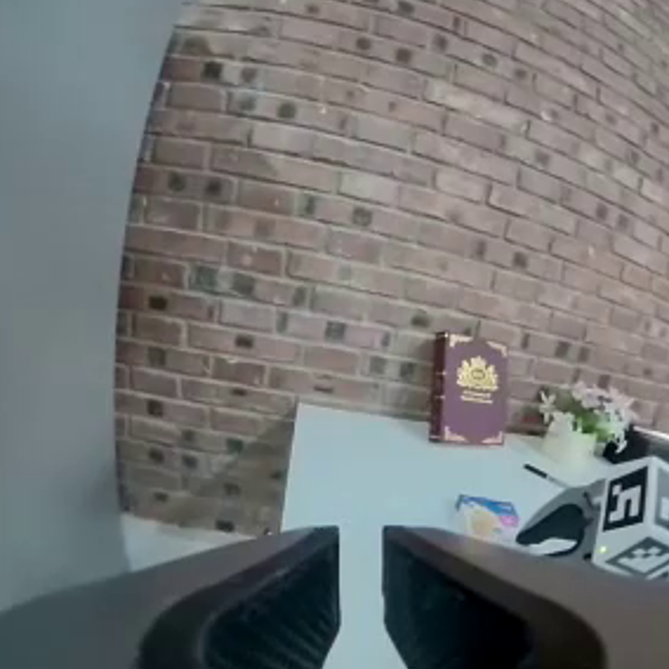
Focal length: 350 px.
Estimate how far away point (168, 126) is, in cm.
58.1
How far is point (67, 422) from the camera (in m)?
0.458
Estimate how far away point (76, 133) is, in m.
0.348
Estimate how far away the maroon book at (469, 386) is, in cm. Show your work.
Physical span ≈ 21.3 cm
Edge pixels: (467, 444), (471, 338)
Apparent span = √((471 − 467)² + (444 − 338)²) = 106 px
Distance = focal length × physical span ÷ apparent span = 350 × 21.3 ÷ 106 = 70.3 cm
